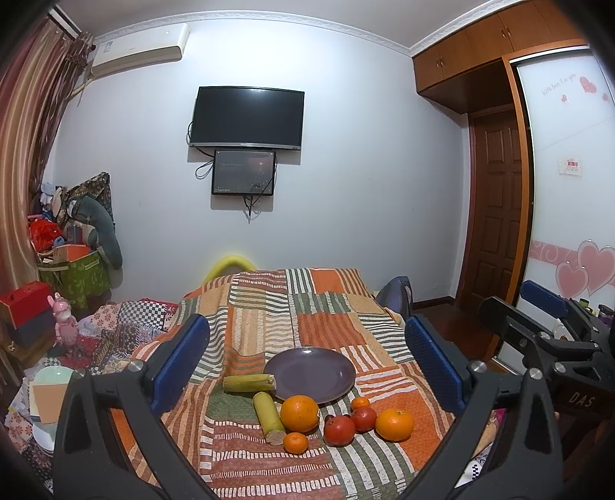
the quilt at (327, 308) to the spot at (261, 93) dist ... 4.6 feet
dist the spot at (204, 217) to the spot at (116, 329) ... 3.0 feet
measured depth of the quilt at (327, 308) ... 2.5 feet
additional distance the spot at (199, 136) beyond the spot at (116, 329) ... 1.8 feet
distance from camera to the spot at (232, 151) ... 4.4 feet
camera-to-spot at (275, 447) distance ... 0.9 feet
